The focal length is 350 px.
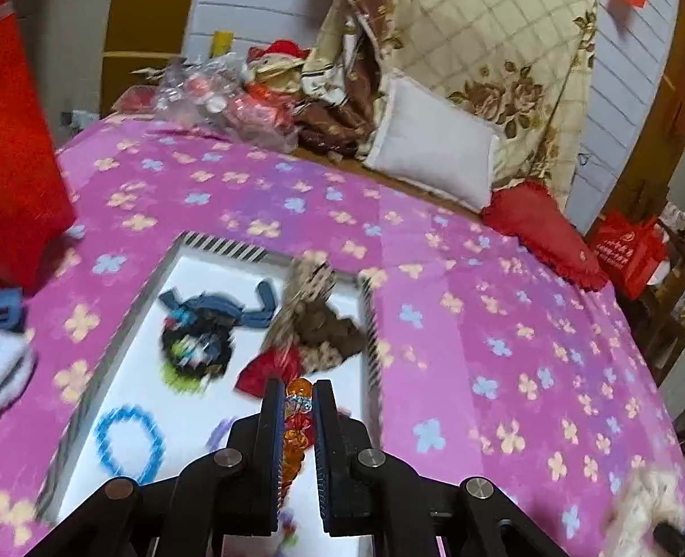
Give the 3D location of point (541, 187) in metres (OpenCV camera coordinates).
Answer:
(0.693, -0.320, 1.050)

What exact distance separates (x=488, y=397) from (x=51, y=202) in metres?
0.52

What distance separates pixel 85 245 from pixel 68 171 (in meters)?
0.22

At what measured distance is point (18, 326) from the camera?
0.23 meters

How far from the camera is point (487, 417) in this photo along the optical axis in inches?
13.87

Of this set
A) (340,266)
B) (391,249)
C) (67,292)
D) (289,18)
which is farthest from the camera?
(289,18)

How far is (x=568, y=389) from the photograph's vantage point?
44.7cm

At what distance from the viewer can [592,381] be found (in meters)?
0.49

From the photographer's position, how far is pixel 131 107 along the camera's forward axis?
28.48 inches

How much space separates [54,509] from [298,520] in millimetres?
178

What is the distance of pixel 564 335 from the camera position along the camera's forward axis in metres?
0.56

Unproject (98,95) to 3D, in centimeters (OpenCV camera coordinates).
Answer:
(-92.6, -76.5, 101.0)

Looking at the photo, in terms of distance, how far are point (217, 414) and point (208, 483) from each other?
8.58 inches

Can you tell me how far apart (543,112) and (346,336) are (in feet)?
3.57

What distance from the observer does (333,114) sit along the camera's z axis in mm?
893

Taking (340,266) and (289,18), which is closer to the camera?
(340,266)

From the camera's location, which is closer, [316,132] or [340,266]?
[340,266]

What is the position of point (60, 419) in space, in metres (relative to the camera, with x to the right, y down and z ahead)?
(-0.218, 0.108, 0.193)

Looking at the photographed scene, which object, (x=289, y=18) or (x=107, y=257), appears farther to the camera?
(x=289, y=18)

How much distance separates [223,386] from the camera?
0.907ft

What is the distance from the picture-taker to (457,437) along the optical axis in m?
0.32

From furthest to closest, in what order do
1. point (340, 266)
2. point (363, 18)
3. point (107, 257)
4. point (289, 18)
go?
1. point (289, 18)
2. point (363, 18)
3. point (340, 266)
4. point (107, 257)

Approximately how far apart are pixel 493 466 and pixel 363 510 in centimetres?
32.2
